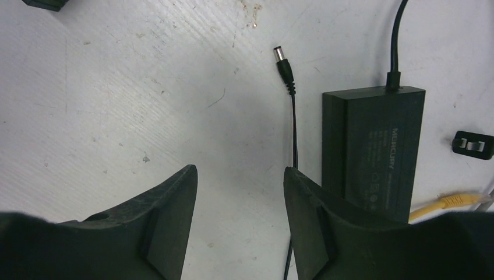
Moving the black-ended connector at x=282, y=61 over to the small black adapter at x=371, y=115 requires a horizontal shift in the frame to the right.
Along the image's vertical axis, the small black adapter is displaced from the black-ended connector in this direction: down.
